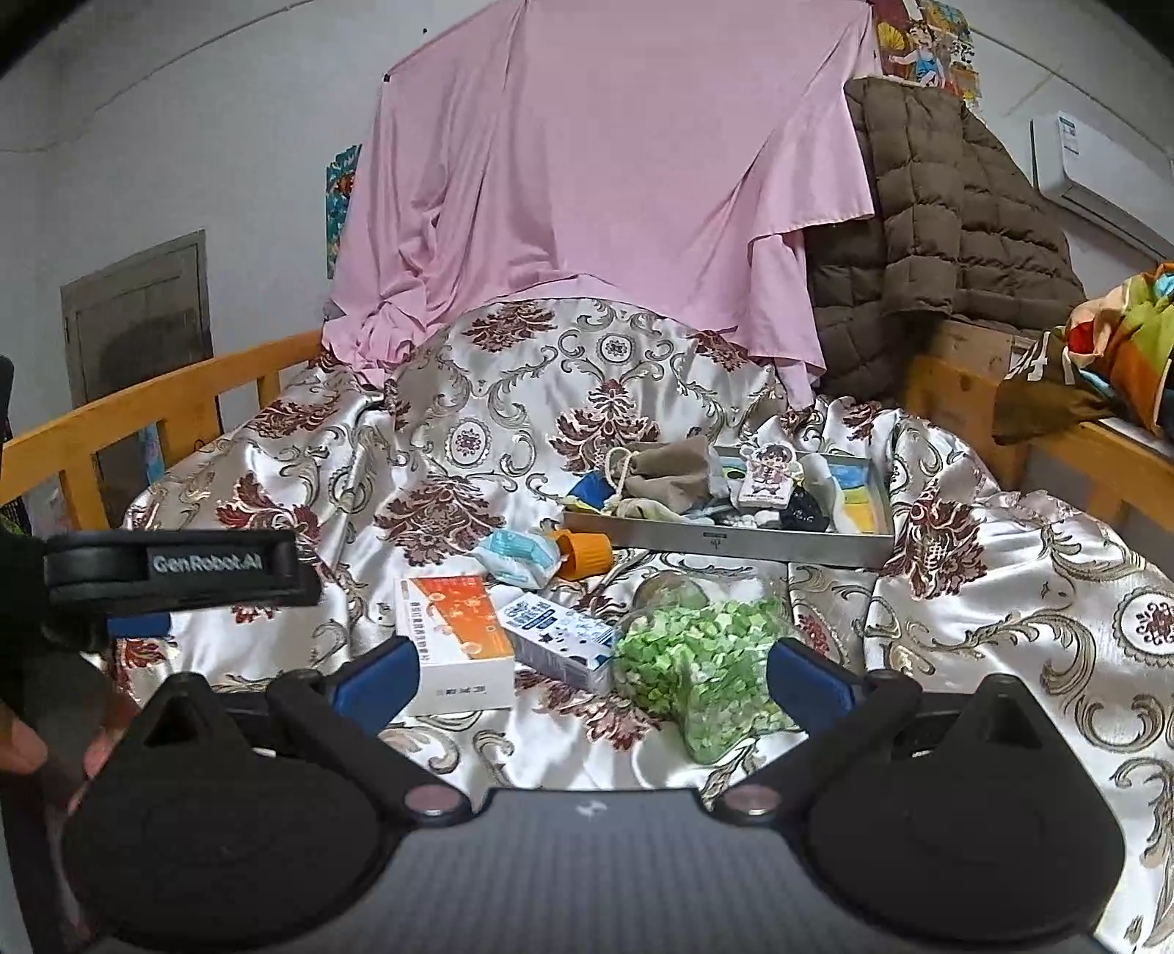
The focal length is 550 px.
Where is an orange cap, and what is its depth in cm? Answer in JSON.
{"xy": [588, 555], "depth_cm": 50.9}
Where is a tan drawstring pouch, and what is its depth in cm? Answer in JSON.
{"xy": [672, 470], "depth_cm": 59.7}
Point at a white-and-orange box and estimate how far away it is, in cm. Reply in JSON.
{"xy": [456, 635], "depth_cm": 36.5}
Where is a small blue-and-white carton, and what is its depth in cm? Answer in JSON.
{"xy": [562, 639], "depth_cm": 40.6}
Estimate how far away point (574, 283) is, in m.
0.986
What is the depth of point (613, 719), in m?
0.352
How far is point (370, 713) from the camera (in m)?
0.100
